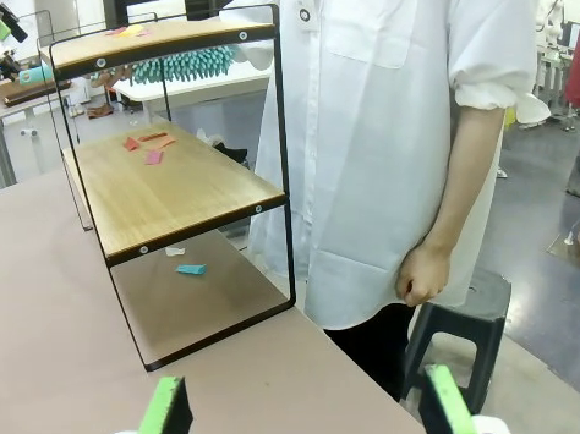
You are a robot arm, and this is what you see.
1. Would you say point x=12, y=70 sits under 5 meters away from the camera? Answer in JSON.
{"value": true}
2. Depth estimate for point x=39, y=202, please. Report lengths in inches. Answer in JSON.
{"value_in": 35.4}
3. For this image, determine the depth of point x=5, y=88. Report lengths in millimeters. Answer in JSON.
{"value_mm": 2134}
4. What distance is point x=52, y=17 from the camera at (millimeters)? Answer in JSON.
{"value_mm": 5556}
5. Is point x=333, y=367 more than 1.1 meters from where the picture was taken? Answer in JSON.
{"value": false}
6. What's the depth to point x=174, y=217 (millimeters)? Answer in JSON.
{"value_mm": 454}
